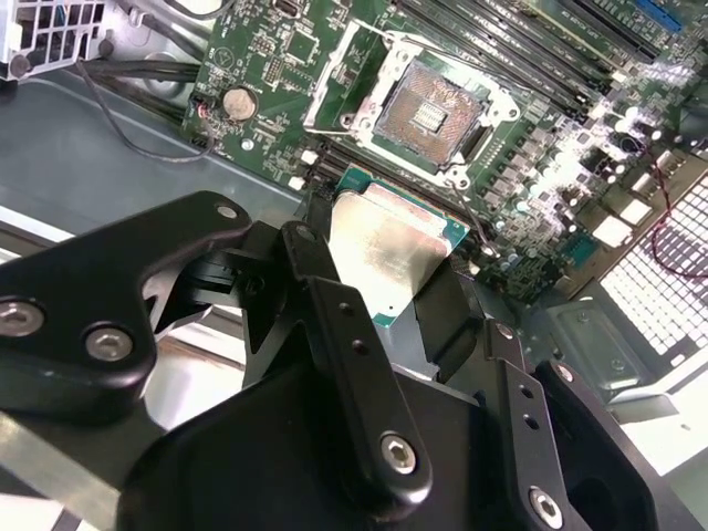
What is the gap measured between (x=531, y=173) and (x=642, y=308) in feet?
0.373

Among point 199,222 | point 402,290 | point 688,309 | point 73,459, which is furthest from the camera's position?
point 688,309

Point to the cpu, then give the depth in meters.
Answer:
(387,249), 0.151 meters

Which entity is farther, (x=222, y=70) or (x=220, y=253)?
(x=222, y=70)

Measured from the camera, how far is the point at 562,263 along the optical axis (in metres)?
0.345

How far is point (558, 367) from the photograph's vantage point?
4.58 inches

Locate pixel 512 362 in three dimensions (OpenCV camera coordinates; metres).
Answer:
(0.041, 0.025, 0.111)

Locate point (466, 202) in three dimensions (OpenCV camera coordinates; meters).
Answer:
(0.084, -0.043, 0.321)

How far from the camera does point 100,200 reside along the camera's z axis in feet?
0.694

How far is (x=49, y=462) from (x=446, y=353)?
101 millimetres

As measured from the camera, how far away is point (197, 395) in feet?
1.341

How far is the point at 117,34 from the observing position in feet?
0.909

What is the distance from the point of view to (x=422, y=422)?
83 mm

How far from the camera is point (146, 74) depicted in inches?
11.10

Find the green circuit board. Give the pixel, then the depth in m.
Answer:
[278,45], 0.267 m

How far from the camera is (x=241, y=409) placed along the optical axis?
69 millimetres

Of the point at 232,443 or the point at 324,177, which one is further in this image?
the point at 324,177

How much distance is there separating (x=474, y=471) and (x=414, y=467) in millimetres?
20

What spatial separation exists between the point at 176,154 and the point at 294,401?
248 millimetres
